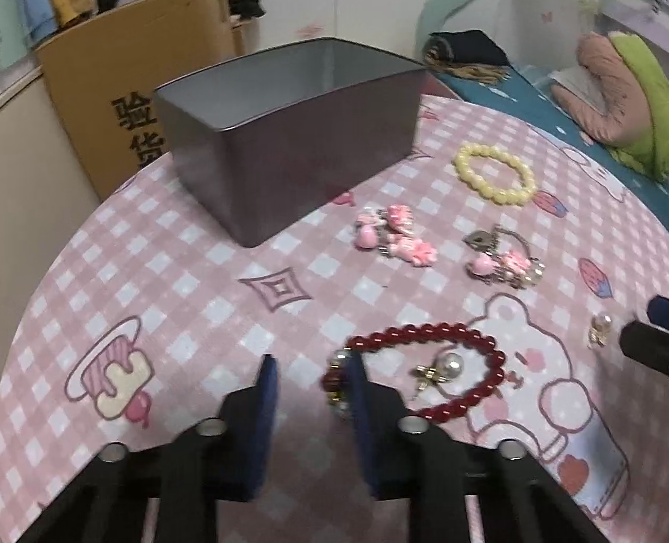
### how far away is the table near x=208, y=273 from pixel x=540, y=102
Reply in plain English.
I'd say 61.5 inches.

### how far away is pixel x=392, y=479 from pixel x=383, y=86
Reply in plain English.
I'd say 6.9 inches.

### how far away is pixel x=189, y=158 from pixel x=73, y=365
Reply in plain English.
I'd say 4.9 inches.

### how far away is pixel x=459, y=369 from pixel x=492, y=444
Reply in plain English.
I'd say 1.4 inches.

### I wonder if pixel x=73, y=365 is further away from the camera than pixel x=540, y=102. Reply YES or NO.
NO

